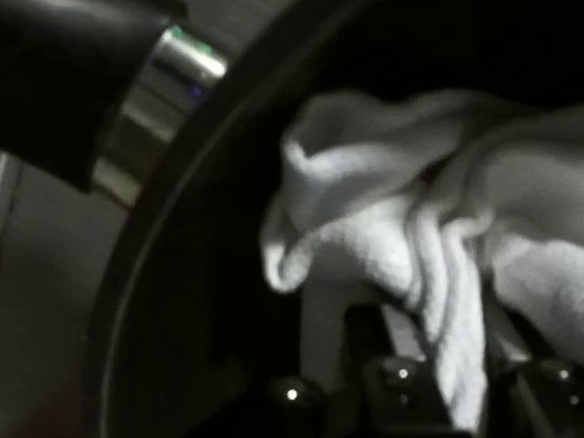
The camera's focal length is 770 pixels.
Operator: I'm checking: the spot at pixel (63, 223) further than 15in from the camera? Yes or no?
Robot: no
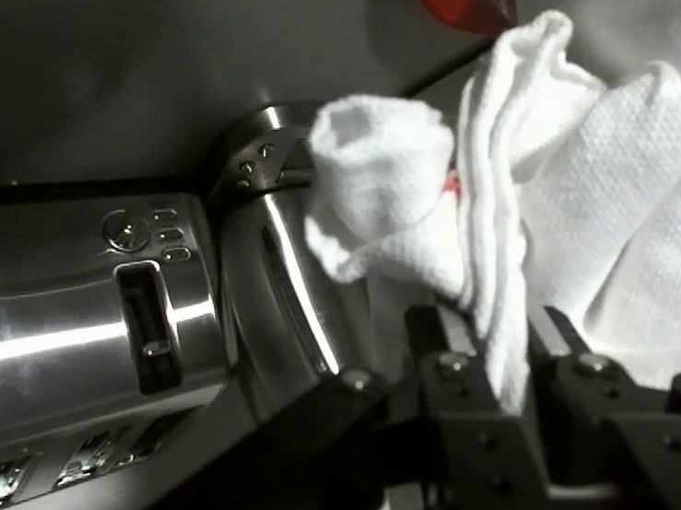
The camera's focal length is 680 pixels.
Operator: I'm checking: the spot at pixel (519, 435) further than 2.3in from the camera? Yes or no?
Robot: yes
